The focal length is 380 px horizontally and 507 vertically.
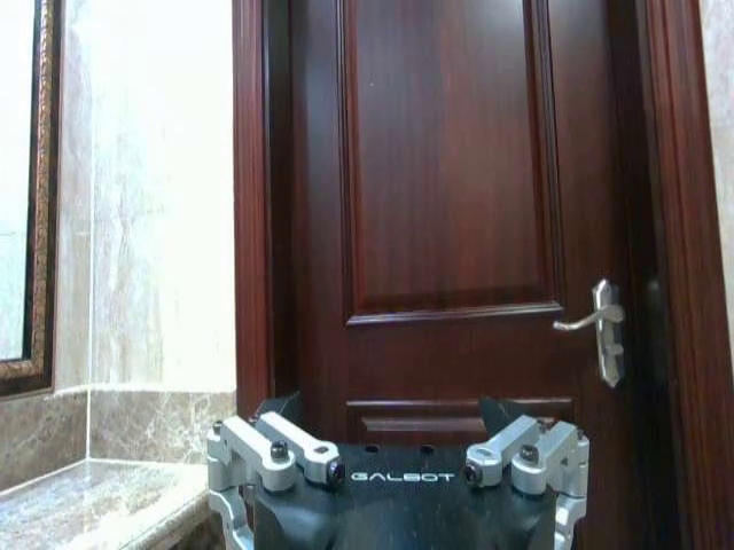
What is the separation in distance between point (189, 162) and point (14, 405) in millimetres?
479

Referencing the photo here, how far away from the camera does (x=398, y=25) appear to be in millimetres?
843

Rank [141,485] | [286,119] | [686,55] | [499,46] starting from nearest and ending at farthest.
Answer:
[686,55] → [141,485] → [499,46] → [286,119]

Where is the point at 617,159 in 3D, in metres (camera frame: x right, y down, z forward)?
(0.474, -0.172, 0.716)

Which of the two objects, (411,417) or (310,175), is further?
(310,175)

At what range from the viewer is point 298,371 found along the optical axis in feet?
2.747

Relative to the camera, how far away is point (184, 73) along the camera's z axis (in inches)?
33.64

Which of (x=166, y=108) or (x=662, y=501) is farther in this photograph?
(x=166, y=108)

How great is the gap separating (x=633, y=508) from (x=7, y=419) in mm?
1157

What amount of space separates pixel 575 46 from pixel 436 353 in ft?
1.791

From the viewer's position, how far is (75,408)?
2.606 ft

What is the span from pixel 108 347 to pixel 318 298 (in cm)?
48.8

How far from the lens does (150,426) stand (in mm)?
781

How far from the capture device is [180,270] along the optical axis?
0.814 meters

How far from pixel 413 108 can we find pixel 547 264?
1.235 ft

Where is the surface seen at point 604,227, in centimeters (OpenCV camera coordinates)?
(44.7, -7.3, 71.3)

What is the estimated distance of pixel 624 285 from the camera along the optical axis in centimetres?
69.6

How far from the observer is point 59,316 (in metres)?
0.789

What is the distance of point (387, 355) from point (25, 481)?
714mm

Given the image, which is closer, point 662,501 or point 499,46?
point 662,501

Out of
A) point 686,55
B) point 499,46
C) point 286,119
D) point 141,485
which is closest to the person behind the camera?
point 686,55

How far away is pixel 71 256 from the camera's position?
2.725 feet

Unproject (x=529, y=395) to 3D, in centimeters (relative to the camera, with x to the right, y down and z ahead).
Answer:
(30.6, 17.3, 72.5)
